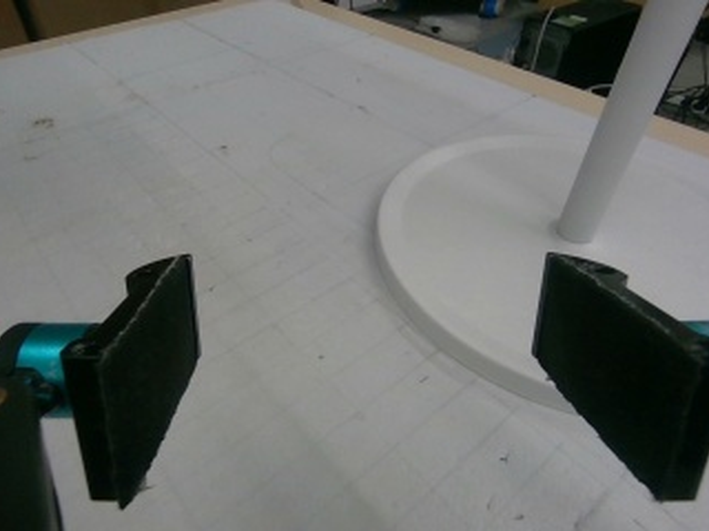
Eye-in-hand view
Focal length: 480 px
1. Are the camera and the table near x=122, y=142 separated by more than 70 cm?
no
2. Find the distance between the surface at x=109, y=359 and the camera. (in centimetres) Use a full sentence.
The range from the camera to the surface at x=109, y=359 is 6.6 cm.
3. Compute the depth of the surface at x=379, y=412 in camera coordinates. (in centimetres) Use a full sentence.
From the viewpoint of this photo, the surface at x=379, y=412 is 18.9 cm away.
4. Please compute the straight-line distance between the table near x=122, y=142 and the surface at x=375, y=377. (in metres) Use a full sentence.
Between the table near x=122, y=142 and the surface at x=375, y=377, the distance is 0.267 m.
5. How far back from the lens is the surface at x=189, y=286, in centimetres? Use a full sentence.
The range from the camera to the surface at x=189, y=286 is 10.8 cm.
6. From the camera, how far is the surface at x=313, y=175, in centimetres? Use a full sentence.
The distance from the camera to the surface at x=313, y=175 is 31.3 cm.
